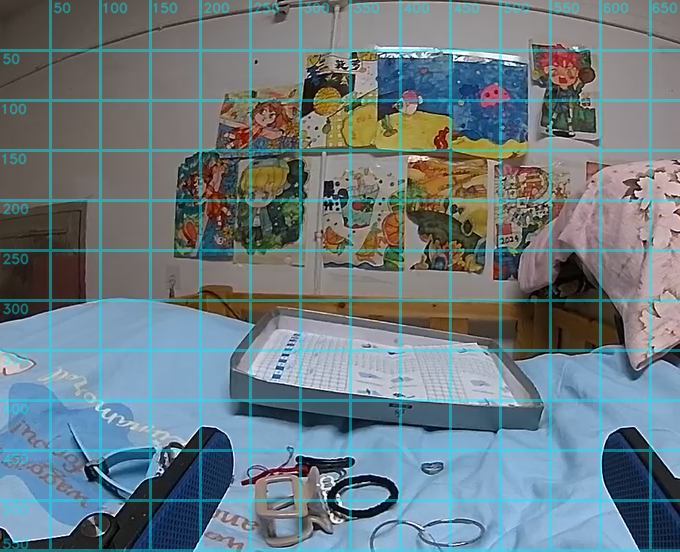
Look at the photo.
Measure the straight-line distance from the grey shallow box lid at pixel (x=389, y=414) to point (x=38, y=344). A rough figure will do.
~453 mm
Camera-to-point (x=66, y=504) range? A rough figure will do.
~250 mm
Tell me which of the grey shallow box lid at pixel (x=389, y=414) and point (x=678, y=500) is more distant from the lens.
The grey shallow box lid at pixel (x=389, y=414)
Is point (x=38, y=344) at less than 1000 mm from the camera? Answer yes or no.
Yes
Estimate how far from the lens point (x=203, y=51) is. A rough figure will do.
~1460 mm
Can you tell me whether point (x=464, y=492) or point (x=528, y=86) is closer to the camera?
Point (x=464, y=492)
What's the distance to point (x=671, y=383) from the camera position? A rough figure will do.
~406 mm
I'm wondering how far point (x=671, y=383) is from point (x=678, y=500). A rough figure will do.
~490 mm
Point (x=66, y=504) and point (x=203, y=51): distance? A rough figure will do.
~1611 mm
